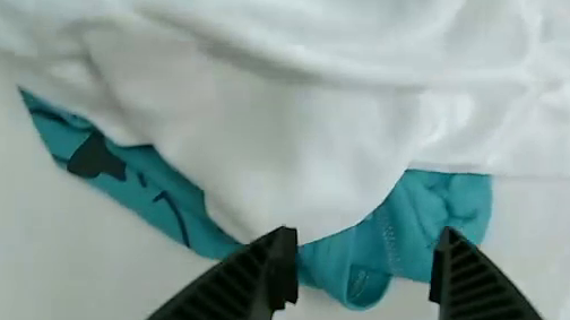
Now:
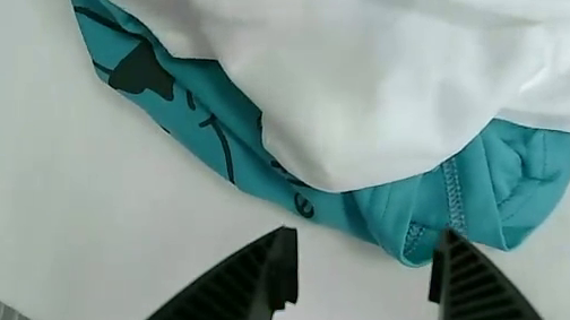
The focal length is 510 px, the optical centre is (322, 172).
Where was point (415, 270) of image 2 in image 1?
[362, 310]
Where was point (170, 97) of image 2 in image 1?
[123, 178]
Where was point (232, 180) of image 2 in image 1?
[188, 245]
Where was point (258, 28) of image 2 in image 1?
[183, 120]
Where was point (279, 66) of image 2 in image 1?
[207, 149]
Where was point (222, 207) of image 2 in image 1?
[184, 270]
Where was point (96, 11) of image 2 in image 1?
[48, 113]
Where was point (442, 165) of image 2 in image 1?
[374, 216]
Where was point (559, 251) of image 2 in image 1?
hidden
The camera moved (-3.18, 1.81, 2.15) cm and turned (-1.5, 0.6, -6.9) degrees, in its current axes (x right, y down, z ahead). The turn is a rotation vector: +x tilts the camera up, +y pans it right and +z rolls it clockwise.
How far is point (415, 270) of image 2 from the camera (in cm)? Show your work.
Match in image 1: (362, 310)
Lens distortion: small
With the camera's turn undone = (362, 310) rotated by (1.5, -0.6, 6.9) degrees = (340, 299)
Disparity in x = 340 − 415 = -75 px
Pixels from centre = 340 − 322 = 18 px
Depth = (focal length × move right − pixels from centre × move ahead) / disparity = (510 × (-3.18) − 18 × 2.15) / (-75) = (-1621.8 − 38.7) / (-75) = -1660.5 / (-75) = 22.1 cm
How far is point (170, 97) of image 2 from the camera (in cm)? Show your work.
Match in image 1: (123, 178)
Lens distortion: small
With the camera's turn undone = (123, 178) rotated by (1.5, -0.6, 6.9) degrees = (118, 140)
Disparity in x = 118 − 170 = -52 px
Pixels from centre = 118 − 322 = -204 px
Depth = (focal length × move right − pixels from centre × move ahead) / disparity = (510 × (-3.18) − (-204) × 2.15) / (-52) = (-1621.8 − (-438.6)) / (-52) = -1183.2 / (-52) = 22.8 cm
